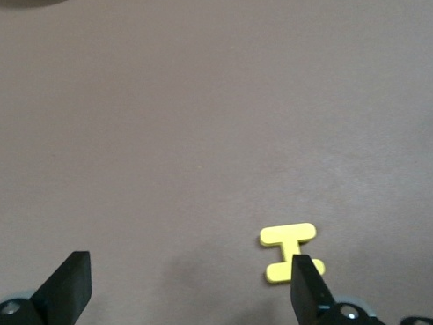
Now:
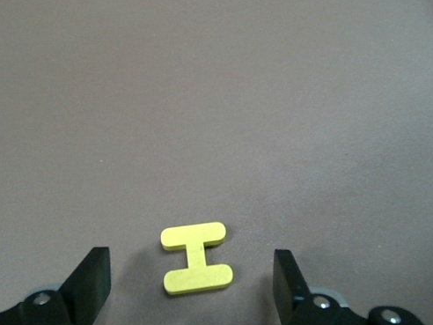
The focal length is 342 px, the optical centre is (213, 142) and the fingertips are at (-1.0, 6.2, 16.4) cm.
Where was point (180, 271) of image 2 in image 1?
[280, 264]
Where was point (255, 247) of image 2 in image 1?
[339, 244]
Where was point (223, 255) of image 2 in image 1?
[311, 251]
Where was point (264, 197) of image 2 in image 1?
[344, 200]
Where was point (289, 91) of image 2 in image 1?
[360, 101]
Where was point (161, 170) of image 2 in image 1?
[252, 175]
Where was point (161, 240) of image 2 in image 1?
[261, 237]
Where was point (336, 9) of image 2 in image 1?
[402, 18]
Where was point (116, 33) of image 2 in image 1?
[196, 46]
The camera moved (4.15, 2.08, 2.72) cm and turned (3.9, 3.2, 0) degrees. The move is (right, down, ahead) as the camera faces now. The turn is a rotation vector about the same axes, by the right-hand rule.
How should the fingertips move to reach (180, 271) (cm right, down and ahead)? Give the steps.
Match in image 1: (280, 264)
Lens distortion: small
With the camera's turn undone = (280, 264) rotated by (-3.9, -3.2, 0) degrees = (262, 290)
Parallax in x = 262 - 180 = 82 px
Pixels from centre = 262 - 213 = 49 px
Depth = (focal length · move right - pixels from centre · move ahead) / parallax = (342 · 4.15 - 49 · 2.72) / 82 = (1419.3 - 133.28) / 82 = 1286.02 / 82 = 15.7 cm
Right of the camera = (x - centre x) · depth / focal length = (180 - 213) · 15.7 / 342 = -1.5 cm
Down from the camera = (y - centre y) · depth / focal length = (271 - 142) · 15.7 / 342 = 5.9 cm
Offset = (right, down, depth) - fingertips = (-1.5, 5.9, 15.7) - (-1.0, 6.2, 16.4) = (-0.5, -0.3, -0.7) cm
Between the fingers? yes
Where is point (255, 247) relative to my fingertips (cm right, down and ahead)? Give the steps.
Match in image 1: (339, 244)
Lens distortion: small
With the camera's turn undone = (339, 244) rotated by (-3.9, -3.2, 0) degrees = (320, 268)
Parallax in x = 320 - 255 = 65 px
Pixels from centre = 320 - 213 = 107 px
Depth = (focal length · move right - pixels from centre · move ahead) / parallax = (342 · 4.15 - 107 · 2.72) / 65 = (1419.3 - 291.04) / 65 = 1128.26 / 65 = 17.4 cm
Right of the camera = (x - centre x) · depth / focal length = (255 - 213) · 17.4 / 342 = 2.1 cm
Down from the camera = (y - centre y) · depth / focal length = (247 - 142) · 17.4 / 342 = 5.3 cm
Offset = (right, down, depth) - fingertips = (2.1, 5.3, 17.4) - (-1.0, 6.2, 16.4) = (3.1, -0.9, 1.0) cm
Between the fingers? maybe
